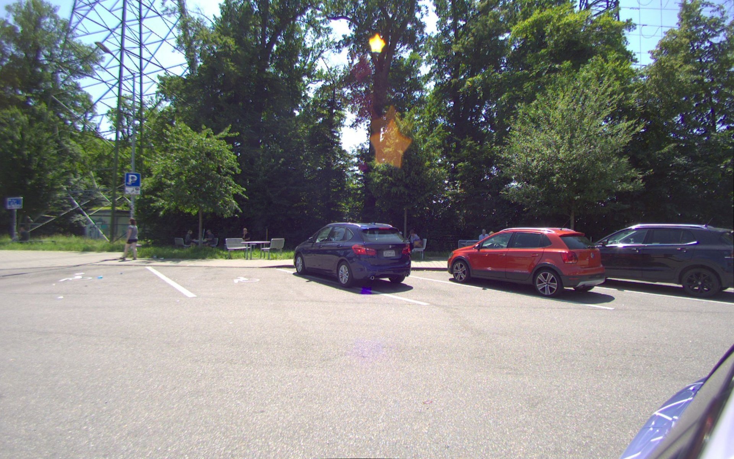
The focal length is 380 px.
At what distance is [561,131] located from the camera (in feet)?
60.4

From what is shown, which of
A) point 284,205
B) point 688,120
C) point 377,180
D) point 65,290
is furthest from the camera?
point 284,205

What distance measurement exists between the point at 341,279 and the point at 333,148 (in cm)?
1806

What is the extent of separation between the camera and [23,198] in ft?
86.4

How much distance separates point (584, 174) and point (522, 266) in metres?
9.29

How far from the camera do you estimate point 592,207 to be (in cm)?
1767

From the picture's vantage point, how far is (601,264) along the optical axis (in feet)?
27.7

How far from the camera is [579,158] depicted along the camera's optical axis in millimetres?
16284

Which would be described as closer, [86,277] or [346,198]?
[86,277]

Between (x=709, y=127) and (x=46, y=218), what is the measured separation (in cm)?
6119

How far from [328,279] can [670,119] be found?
70.6 feet

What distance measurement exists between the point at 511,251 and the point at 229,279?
731 cm

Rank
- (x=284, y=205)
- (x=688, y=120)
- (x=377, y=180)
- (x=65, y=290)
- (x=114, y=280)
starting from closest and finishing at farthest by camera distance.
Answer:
1. (x=65, y=290)
2. (x=114, y=280)
3. (x=377, y=180)
4. (x=688, y=120)
5. (x=284, y=205)

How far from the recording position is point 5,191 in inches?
1038

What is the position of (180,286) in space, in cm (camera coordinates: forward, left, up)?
(906, 435, -141)

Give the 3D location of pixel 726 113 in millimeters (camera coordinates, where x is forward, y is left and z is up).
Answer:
(23584, -22635, 6657)

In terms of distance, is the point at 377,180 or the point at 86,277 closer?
the point at 86,277

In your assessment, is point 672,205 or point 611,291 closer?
point 611,291

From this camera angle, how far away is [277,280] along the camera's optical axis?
33.1 ft

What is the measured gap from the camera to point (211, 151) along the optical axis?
18.7m

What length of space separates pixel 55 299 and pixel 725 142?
99.7 ft

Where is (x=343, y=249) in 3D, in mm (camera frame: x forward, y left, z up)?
(9433, 456, -580)

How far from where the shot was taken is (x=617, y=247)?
31.8ft
